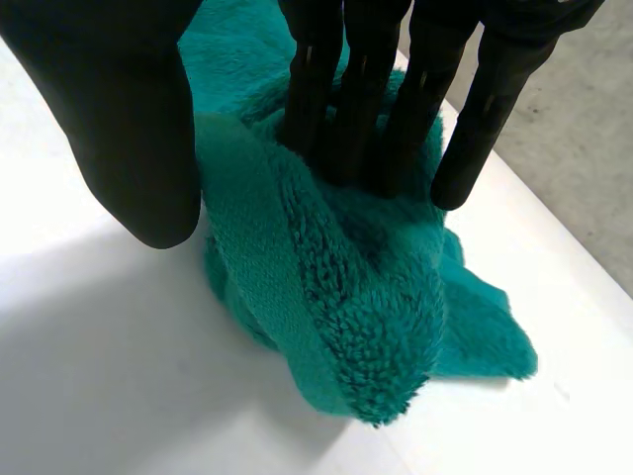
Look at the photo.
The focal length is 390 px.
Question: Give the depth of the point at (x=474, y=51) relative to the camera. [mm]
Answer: About 592 mm.

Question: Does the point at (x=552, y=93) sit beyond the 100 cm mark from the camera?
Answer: Nope.

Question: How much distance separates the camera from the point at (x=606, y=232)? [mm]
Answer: About 547 mm.

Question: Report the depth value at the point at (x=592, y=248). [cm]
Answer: About 56.1 cm.

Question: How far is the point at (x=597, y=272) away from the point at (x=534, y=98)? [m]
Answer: About 0.260 m.

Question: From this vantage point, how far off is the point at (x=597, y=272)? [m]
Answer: About 0.522 m.

